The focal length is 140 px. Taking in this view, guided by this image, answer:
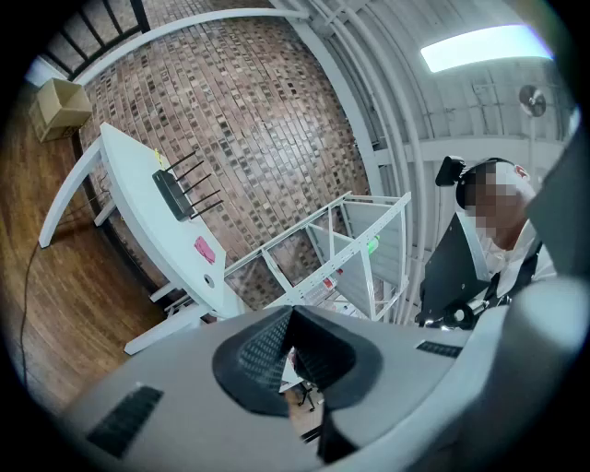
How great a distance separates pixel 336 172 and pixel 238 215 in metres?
1.000

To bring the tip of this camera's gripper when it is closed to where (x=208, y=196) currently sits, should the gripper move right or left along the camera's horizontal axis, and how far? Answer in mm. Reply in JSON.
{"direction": "left", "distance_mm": 511}

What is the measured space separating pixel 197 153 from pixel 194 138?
0.116m

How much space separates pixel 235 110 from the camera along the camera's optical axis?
0.794 meters

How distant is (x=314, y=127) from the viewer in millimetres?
1081

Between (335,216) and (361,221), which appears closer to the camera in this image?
(361,221)

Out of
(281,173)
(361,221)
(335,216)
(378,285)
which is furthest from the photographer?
(378,285)

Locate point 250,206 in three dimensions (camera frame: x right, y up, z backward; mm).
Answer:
(-344, 224, -1035)

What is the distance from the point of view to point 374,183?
156.4 cm

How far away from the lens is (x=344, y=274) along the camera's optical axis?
109.9 centimetres

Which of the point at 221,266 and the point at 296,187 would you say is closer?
the point at 221,266

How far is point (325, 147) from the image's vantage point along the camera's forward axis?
117.7 cm

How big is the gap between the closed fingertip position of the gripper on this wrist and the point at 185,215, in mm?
690

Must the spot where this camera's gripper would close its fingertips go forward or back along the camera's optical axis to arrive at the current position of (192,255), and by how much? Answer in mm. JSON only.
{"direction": "forward", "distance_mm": 401}

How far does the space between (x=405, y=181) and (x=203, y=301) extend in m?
2.017

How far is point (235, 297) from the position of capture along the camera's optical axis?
107.6cm

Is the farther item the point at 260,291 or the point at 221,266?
the point at 260,291

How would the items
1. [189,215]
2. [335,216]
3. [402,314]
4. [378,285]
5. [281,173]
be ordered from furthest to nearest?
[402,314] > [378,285] > [335,216] > [281,173] > [189,215]

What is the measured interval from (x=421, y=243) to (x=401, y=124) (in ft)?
5.103

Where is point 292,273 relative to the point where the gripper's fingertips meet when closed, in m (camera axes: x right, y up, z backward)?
(-0.030, -0.331, -1.250)

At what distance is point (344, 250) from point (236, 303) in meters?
0.940

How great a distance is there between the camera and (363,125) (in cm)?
129.3

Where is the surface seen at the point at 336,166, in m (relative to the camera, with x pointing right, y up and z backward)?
(0.418, 0.684, -1.275)

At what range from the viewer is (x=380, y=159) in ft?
4.668

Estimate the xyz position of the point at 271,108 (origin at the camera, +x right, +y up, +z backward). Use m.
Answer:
(-0.190, 1.029, -0.892)

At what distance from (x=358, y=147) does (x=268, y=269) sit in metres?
1.611

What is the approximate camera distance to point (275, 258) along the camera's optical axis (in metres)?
1.242
